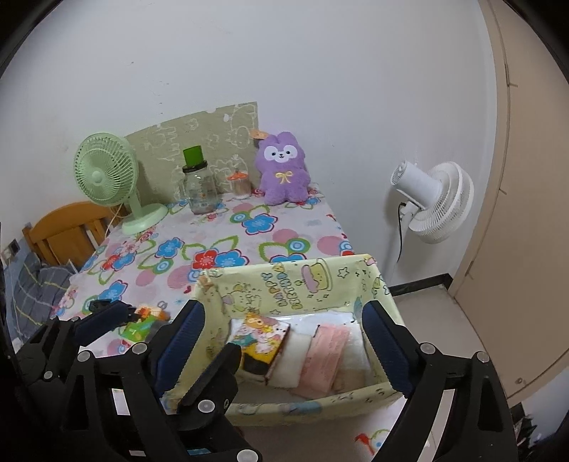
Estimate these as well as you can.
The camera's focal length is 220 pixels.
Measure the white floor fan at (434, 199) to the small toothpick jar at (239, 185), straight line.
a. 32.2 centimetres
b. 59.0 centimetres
b
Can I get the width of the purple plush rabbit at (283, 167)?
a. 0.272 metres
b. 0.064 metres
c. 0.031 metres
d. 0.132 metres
d
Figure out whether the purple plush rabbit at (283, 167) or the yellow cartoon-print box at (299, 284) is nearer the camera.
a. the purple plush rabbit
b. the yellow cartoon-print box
b
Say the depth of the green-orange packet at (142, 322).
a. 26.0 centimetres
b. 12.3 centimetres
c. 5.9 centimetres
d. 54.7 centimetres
a
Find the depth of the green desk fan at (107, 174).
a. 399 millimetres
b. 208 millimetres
a
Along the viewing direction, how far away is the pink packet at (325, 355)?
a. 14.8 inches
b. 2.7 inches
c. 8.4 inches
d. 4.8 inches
c
